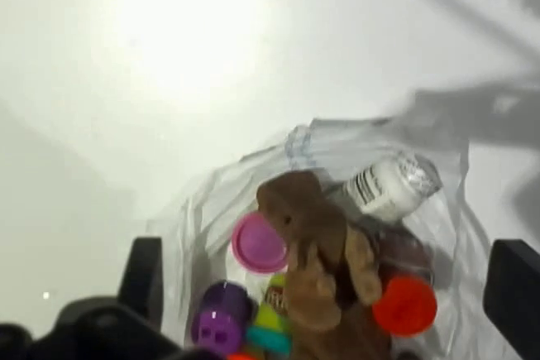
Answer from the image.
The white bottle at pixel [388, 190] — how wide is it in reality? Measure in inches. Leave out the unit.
2.4
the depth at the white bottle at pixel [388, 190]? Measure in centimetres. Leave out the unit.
44.2
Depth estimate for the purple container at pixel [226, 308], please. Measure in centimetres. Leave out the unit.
50.8
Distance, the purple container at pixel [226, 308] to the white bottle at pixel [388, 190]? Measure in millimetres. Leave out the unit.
167
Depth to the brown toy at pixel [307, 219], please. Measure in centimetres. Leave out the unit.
44.4
